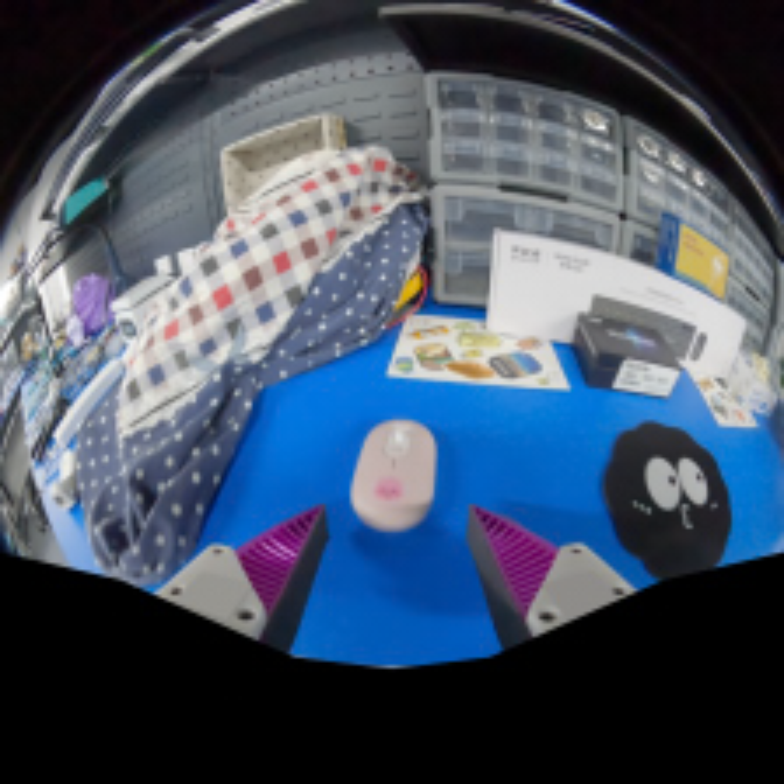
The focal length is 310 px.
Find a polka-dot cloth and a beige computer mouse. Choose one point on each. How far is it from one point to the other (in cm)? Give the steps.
Polka-dot cloth: at (148, 495), depth ≈ 19.1 cm
Beige computer mouse: at (393, 484), depth ≈ 20.4 cm
Offset in the image plane ≈ 21.8 cm
Depth offset = 20.4 - 19.1 = 1.3 cm
Straight-line distance = sqrt(offset in the image plane^2 + depth offset^2) = sqrt(21.8^2 + 1.3^2) = 21.8 cm
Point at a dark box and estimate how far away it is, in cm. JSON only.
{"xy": [610, 355], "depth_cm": 28.0}
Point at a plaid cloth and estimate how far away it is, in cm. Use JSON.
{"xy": [243, 288], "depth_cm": 27.3}
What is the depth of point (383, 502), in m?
0.195
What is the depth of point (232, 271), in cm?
26.3
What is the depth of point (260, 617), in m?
0.061
